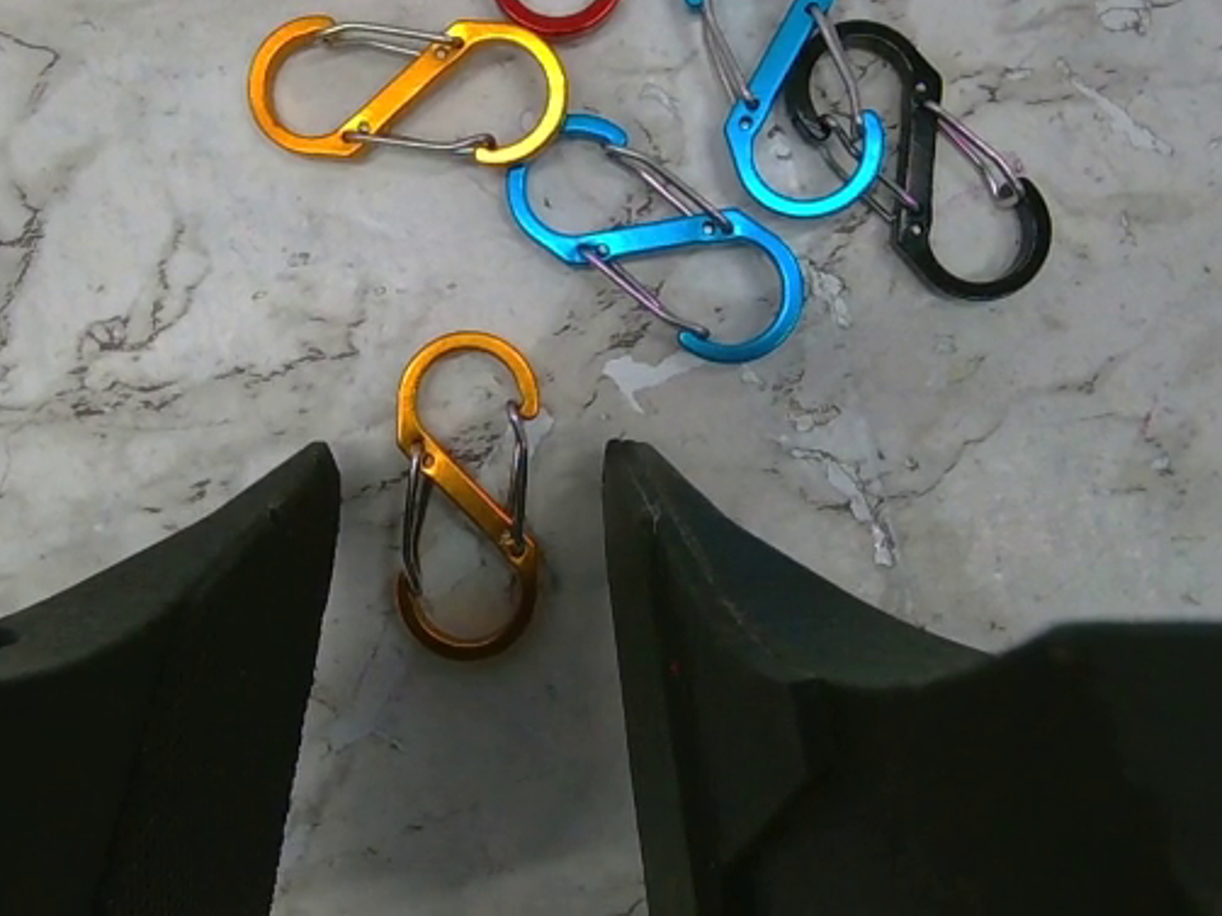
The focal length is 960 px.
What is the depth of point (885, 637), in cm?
7.3
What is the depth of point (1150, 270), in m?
0.15
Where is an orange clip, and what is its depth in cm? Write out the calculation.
Pixel: (436, 467)
Endpoints: (467, 331), (467, 659)
Size in pixels = 659 - 331 = 328 px
Physical size ~ 5.2 cm
Distance from the camera = focal length * physical size / size in pixels = 960 * 5.2 / 328 = 15.2 cm
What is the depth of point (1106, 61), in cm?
15.5
